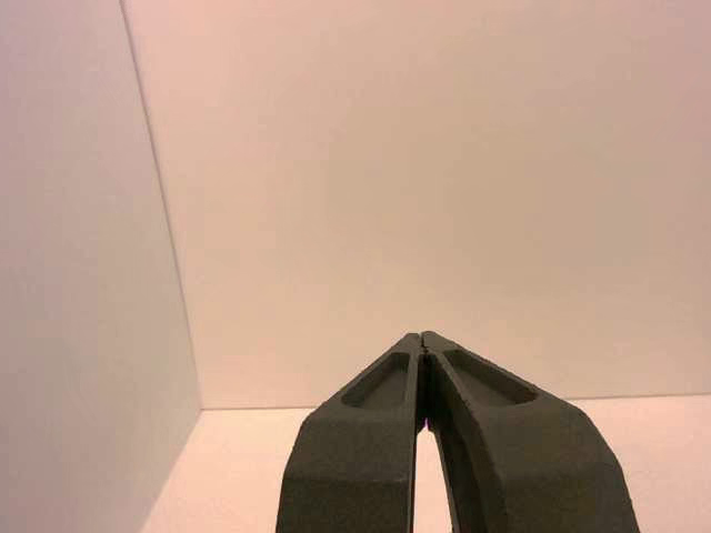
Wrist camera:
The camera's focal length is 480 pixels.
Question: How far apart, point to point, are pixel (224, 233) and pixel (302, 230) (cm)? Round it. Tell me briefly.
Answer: 10 centimeters or so.

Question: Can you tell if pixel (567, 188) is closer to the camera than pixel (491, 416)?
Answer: no

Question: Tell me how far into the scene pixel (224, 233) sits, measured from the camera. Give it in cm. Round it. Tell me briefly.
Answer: Estimated at 63 centimeters.

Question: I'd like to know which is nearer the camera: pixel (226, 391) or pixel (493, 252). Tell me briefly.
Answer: Going with pixel (493, 252).

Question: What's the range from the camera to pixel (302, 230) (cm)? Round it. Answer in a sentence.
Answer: That's 62 centimeters.

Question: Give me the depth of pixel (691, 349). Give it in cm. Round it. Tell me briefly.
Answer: About 64 centimeters from the camera.

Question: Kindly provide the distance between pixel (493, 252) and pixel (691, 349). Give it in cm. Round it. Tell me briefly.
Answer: Close to 33 centimeters.

